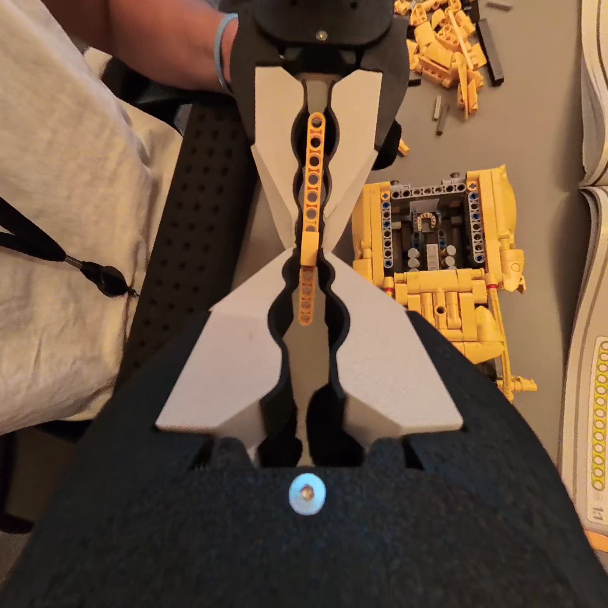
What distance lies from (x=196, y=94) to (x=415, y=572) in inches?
17.10

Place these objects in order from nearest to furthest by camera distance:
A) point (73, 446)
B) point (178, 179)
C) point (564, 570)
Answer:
1. point (564, 570)
2. point (178, 179)
3. point (73, 446)

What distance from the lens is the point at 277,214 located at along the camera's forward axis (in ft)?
0.497

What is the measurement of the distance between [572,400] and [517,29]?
1.089 ft

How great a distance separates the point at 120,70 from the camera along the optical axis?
1.348 ft

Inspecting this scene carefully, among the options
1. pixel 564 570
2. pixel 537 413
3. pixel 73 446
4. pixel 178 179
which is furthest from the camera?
pixel 73 446

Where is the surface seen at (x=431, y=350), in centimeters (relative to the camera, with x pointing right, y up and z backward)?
(3.4, -1.2, -8.1)

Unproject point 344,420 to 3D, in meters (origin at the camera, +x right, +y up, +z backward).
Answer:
(0.010, -0.027, -0.075)

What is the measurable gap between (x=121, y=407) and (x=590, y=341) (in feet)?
0.964

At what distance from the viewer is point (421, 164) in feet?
0.909

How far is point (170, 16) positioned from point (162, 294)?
276 millimetres

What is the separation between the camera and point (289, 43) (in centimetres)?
14.5

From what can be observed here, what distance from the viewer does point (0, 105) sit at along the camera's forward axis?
0.211 metres

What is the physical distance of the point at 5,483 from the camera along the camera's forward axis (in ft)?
1.284

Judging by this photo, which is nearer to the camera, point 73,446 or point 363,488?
point 363,488

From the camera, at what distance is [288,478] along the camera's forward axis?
5.4 centimetres

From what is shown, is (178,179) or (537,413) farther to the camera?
(178,179)

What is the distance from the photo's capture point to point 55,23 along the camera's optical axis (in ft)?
0.796

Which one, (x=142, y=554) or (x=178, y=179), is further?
(x=178, y=179)

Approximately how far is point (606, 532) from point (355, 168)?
0.965ft

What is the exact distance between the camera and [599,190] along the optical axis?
213 mm

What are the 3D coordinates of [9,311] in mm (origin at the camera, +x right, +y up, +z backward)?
(-233, -4, -250)

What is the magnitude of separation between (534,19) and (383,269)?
28.5cm
